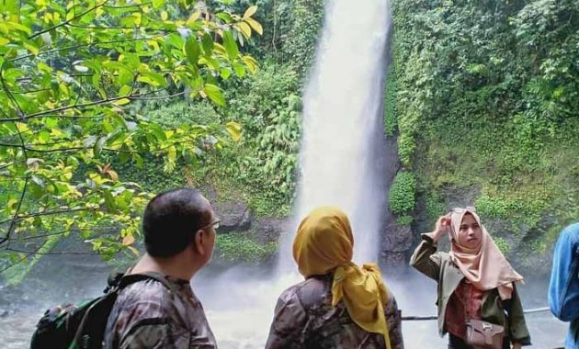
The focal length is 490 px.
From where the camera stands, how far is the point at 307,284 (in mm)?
1675

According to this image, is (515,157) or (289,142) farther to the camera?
(289,142)

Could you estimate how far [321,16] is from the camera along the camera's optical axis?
1200 cm

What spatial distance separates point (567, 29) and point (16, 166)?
30.2ft

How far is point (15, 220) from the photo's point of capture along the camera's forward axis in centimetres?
182

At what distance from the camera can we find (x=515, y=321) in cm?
238

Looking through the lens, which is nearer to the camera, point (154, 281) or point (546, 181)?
point (154, 281)

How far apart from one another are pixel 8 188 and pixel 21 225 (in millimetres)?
271

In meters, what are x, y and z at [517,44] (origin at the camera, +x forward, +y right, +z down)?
(9.32, 4.35, -2.48)

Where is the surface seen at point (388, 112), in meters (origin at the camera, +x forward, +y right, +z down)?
(11.16, 2.25, -1.41)

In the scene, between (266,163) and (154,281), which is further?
(266,163)

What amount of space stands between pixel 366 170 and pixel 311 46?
3443 millimetres

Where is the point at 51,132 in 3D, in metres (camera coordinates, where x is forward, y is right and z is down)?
(2.14, -1.04, -0.18)

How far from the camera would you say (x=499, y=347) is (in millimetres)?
2311

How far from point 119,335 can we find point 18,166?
0.92m

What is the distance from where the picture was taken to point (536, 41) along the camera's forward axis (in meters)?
8.86

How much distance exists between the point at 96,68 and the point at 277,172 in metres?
9.92

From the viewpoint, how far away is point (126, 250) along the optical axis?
2520mm

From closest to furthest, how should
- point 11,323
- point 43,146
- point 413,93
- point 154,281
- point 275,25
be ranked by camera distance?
point 154,281, point 43,146, point 11,323, point 413,93, point 275,25

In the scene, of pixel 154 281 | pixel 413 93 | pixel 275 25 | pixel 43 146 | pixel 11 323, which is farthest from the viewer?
pixel 275 25

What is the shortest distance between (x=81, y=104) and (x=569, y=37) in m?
8.89

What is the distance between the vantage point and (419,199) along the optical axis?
10.5m

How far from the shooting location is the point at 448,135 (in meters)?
10.2
